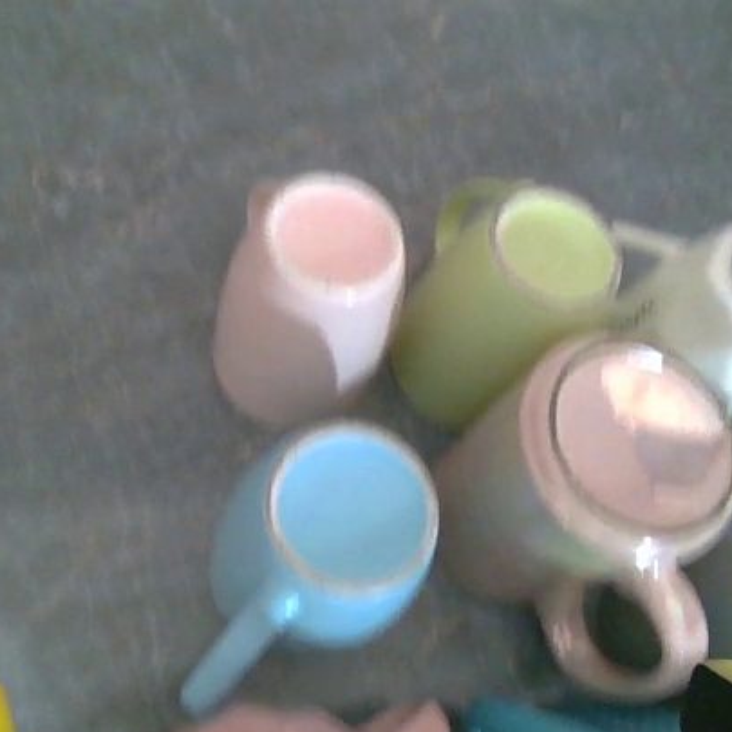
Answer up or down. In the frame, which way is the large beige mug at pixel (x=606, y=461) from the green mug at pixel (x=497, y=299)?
Down

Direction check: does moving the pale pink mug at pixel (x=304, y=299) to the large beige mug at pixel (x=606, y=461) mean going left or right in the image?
Right

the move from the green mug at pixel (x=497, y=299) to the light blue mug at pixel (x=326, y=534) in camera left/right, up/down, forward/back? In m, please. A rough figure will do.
0.07m left; 0.08m down; 0.06m back

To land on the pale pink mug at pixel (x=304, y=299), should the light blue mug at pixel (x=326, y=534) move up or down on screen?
Up

